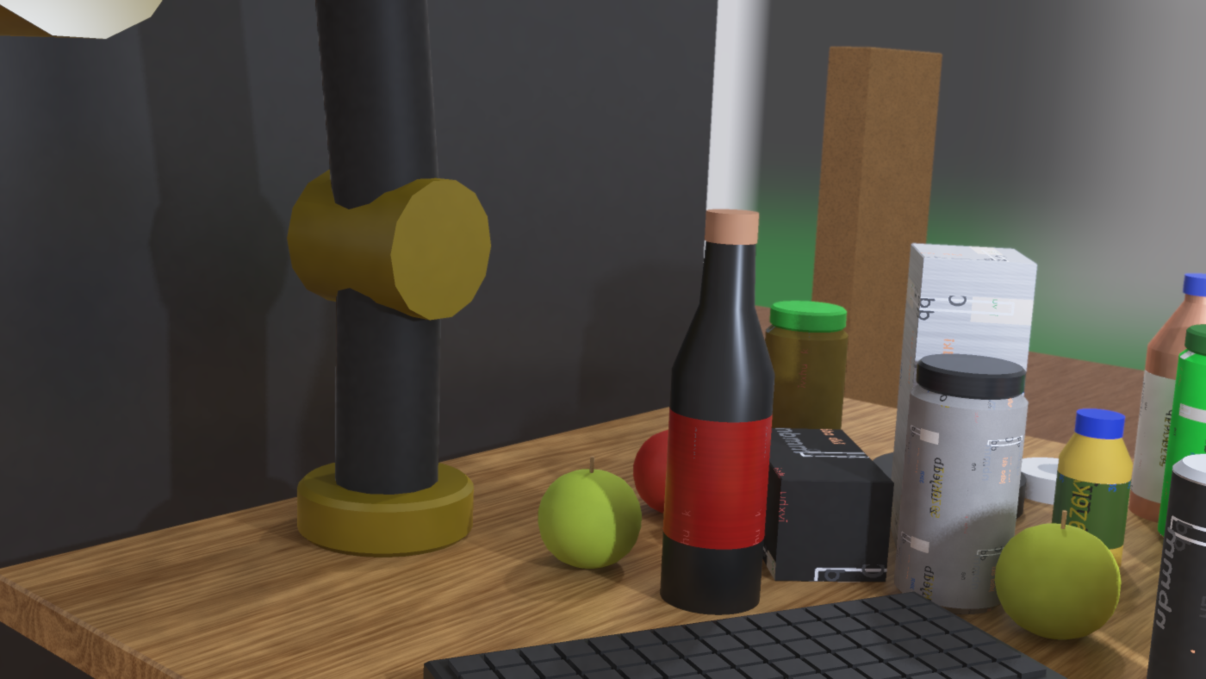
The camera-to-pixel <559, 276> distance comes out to 131 cm.
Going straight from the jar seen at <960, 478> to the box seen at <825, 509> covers 9 cm.
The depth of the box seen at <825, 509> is 85 cm.
